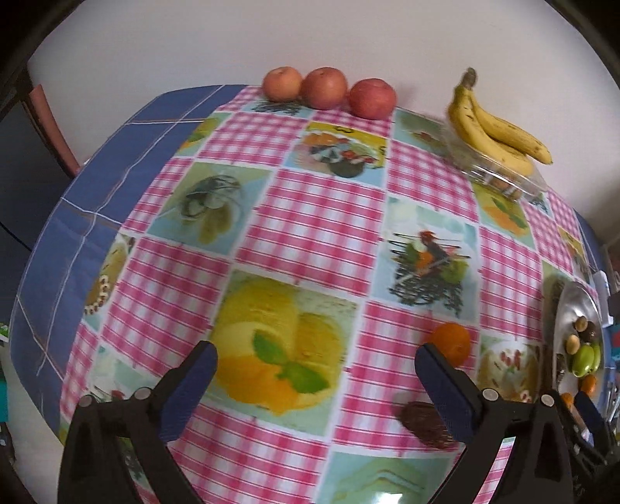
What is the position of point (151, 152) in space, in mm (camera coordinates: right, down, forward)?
(-260, -192, 280)

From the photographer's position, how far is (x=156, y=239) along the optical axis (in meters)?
0.215

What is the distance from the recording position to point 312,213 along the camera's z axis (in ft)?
0.764

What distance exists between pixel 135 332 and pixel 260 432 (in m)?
0.146

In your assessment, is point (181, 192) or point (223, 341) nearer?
point (223, 341)

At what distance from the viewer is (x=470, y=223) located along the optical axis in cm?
23.6

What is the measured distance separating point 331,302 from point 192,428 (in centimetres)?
16.4

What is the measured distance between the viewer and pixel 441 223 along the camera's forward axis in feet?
0.767

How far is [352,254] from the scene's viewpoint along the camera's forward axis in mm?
217

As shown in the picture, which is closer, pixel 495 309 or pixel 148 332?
pixel 148 332

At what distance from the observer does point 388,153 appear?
0.277 m

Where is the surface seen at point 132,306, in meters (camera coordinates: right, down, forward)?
(-0.180, 0.034, 0.184)

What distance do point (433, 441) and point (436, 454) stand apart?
0.040 m

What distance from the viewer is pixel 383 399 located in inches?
6.57

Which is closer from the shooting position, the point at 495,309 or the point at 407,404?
the point at 407,404

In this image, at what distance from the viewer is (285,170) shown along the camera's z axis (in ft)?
0.834

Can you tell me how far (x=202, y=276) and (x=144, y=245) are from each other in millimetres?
90

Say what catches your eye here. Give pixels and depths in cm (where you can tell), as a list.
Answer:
- dark brown fruit (421,423): 14.1 cm
- clear plastic box (508,178)
